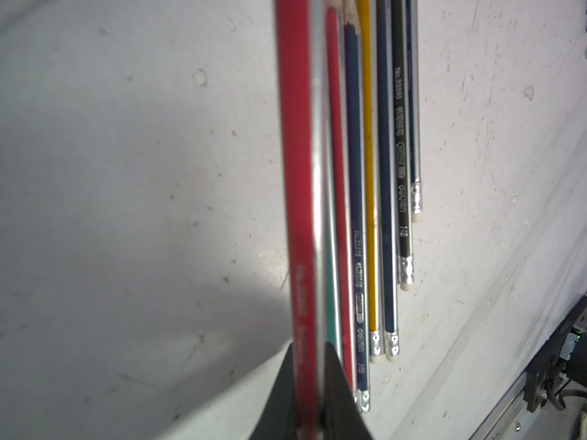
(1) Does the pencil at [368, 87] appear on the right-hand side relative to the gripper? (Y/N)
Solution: Y
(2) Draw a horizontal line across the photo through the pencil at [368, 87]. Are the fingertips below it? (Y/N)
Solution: Y
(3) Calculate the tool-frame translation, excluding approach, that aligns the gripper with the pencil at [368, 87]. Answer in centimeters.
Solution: right by 2.1 centimeters / up by 8.7 centimeters
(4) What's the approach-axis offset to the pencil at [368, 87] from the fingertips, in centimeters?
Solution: 4.5 centimeters
